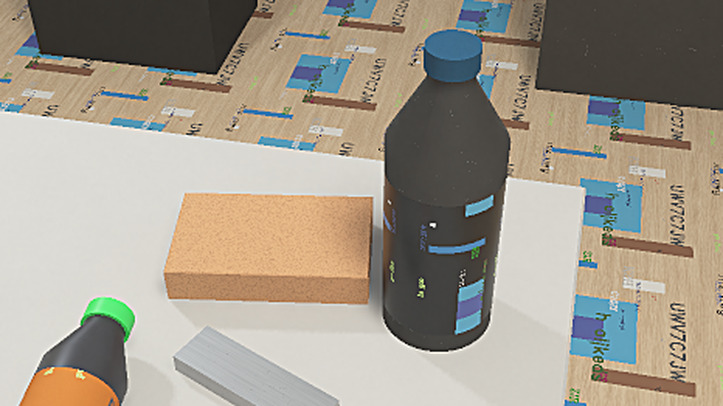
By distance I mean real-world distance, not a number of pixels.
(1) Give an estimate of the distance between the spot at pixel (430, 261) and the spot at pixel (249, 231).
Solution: 15.0 centimetres
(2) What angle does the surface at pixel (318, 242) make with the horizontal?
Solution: 0°
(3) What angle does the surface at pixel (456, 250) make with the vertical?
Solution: 0°
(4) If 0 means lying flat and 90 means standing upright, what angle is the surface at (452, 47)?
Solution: 0°
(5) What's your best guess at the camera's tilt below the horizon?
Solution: 40°
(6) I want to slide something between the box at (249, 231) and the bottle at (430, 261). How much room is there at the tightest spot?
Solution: 0.9 centimetres
